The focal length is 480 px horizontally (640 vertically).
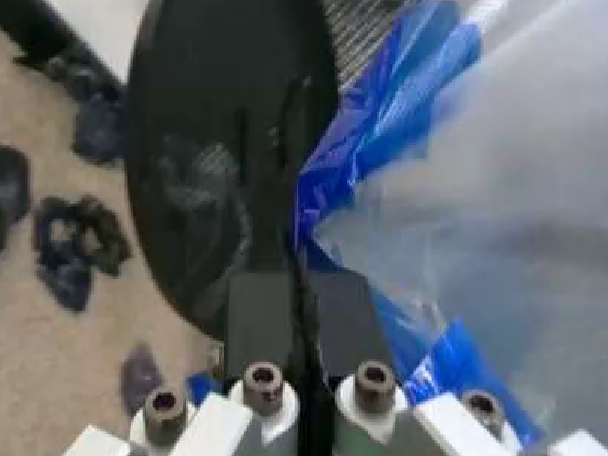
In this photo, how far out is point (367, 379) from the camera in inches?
3.67

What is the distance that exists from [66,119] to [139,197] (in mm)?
280

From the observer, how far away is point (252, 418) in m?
0.077

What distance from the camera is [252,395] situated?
8.7 cm

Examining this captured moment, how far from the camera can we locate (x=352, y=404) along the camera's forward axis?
0.089 m

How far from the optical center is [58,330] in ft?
1.332

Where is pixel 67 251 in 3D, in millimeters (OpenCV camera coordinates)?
(-222, 16, 432)

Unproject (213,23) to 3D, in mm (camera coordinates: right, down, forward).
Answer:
(-53, -89, 280)

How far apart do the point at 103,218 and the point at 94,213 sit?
10 millimetres

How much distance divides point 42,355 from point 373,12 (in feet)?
1.140

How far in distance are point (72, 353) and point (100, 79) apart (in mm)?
208

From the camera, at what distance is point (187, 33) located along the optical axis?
0.264m

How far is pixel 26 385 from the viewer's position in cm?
36.6

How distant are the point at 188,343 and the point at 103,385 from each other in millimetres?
135

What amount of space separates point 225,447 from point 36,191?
427 mm

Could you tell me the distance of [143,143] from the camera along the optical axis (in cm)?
25.2

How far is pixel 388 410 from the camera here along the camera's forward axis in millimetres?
90

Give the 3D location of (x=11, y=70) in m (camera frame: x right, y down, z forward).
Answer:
(-0.276, -0.112, 0.430)
